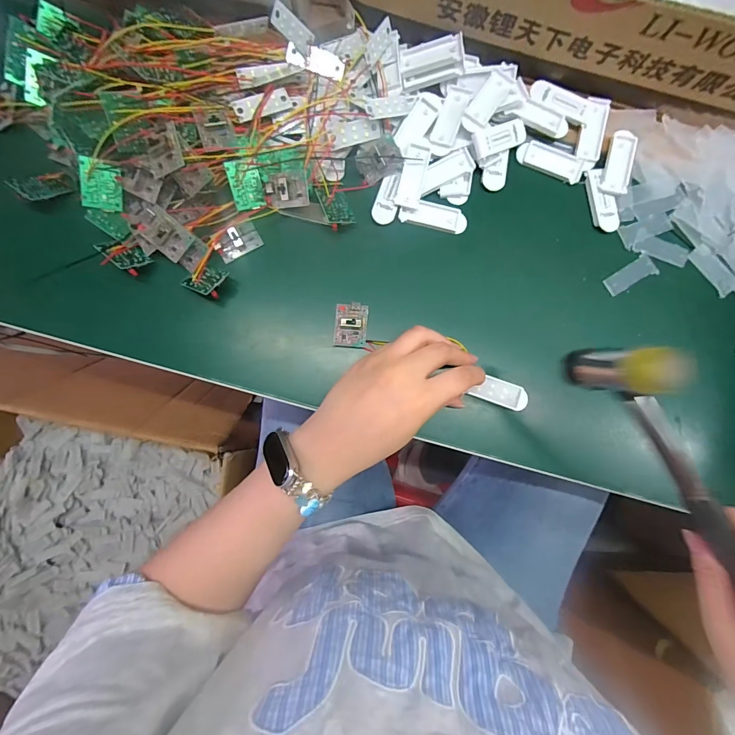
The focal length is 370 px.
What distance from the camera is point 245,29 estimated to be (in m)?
0.298

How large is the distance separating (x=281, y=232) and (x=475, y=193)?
16.9 centimetres

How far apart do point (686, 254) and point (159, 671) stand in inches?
19.56

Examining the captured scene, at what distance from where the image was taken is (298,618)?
234 mm

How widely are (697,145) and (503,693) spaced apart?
44.3 cm

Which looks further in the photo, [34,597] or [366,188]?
[34,597]

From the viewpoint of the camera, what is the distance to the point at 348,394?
0.895ft

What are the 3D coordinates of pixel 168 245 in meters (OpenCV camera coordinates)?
(-0.151, -0.093, 0.283)

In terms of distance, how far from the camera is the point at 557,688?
0.213 m

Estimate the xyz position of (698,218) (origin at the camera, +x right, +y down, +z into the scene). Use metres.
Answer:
(0.288, -0.129, 0.318)

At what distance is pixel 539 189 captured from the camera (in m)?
0.323

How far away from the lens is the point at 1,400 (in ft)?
1.682

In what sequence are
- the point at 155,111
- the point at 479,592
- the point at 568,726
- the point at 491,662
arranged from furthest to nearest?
the point at 479,592 > the point at 155,111 > the point at 491,662 > the point at 568,726

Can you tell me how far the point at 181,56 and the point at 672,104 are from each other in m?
0.396

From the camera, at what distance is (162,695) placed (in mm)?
192

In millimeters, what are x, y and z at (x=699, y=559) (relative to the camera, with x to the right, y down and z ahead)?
(223, 128, 246)

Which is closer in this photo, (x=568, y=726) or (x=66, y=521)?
(x=568, y=726)

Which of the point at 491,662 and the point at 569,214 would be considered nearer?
the point at 491,662

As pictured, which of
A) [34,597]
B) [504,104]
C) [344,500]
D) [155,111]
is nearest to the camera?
[155,111]

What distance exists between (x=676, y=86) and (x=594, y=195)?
0.306 feet

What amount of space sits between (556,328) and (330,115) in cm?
25.9

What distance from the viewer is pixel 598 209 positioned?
0.319 metres

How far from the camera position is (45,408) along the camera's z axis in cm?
51.1
